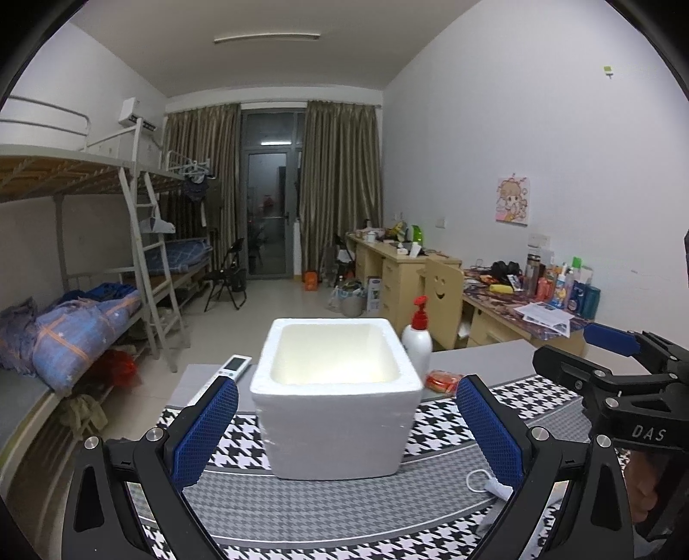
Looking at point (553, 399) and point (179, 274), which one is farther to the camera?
point (179, 274)

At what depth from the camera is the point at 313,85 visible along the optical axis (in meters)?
2.993

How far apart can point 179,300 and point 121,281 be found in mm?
1203

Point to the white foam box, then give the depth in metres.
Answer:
[336, 396], 0.241 metres

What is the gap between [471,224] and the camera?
5.999 ft

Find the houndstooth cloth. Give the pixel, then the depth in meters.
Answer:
[302,508], 0.246 meters

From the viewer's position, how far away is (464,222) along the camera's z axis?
191.5 cm

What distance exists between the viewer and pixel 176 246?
2.934m

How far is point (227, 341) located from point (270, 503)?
6.862ft

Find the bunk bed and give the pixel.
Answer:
[136,188]

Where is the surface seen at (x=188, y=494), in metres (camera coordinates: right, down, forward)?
(-0.206, 0.255, 0.229)

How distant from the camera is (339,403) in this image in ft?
0.800

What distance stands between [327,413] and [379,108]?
4.388m

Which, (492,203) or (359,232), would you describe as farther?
(359,232)

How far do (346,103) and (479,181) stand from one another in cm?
274.2

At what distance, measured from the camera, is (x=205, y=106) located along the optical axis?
273.2 centimetres

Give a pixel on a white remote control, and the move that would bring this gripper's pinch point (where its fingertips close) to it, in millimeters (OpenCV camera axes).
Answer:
(233, 366), offset (-236, 105, 376)

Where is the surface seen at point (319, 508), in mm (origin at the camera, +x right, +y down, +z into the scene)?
(-33, 255, 249)

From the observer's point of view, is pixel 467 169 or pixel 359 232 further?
pixel 359 232

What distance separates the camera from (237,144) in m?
3.090

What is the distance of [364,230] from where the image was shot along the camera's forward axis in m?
3.178
